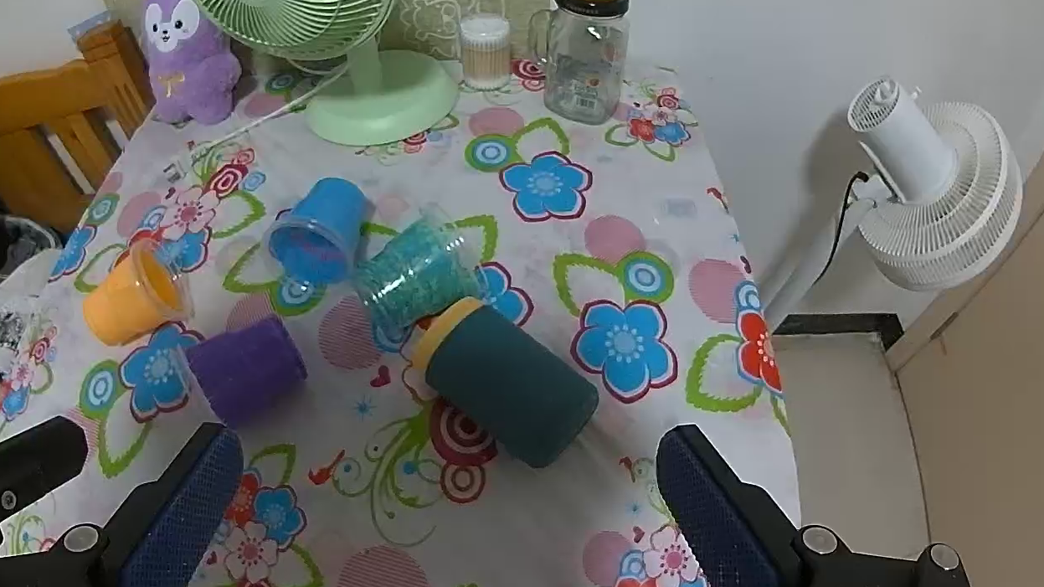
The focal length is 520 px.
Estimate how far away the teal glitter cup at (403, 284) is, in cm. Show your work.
Physical span: about 7.6 cm
Edges: (368, 307), (463, 248)
Apparent span = sqrt((463 - 368)^2 + (307 - 248)^2) = 112 px
Depth = focal length * physical span / apparent span = 520 * 7.6 / 112 = 35.3 cm
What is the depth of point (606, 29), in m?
0.42
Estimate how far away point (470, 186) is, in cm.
47.1
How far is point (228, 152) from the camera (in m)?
0.54
